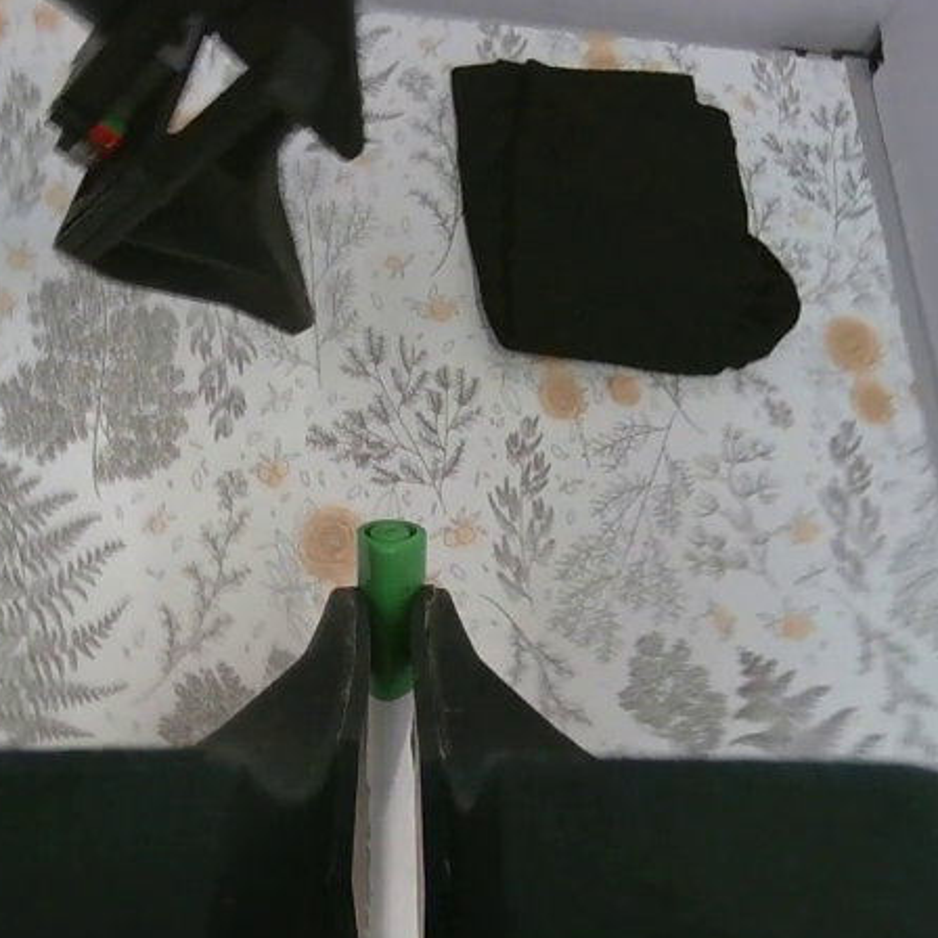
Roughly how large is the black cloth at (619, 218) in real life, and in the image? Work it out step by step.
Actual span ≈ 17.8 cm
Endpoints: (465, 218), (746, 218)
Span in pixels = 746 − 465 = 281 px
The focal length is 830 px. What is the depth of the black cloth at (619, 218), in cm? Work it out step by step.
Distance = focal length × actual span ÷ span in pixels = 830 × 17.8 ÷ 281 = 52.6 cm
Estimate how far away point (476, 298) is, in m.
0.498
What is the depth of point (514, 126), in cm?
52.4
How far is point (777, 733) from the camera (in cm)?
44.0
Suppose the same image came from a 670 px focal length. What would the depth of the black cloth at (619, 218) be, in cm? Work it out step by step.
Distance = focal length × actual span ÷ span in pixels = 670 × 17.8 ÷ 281 = 42.4 cm
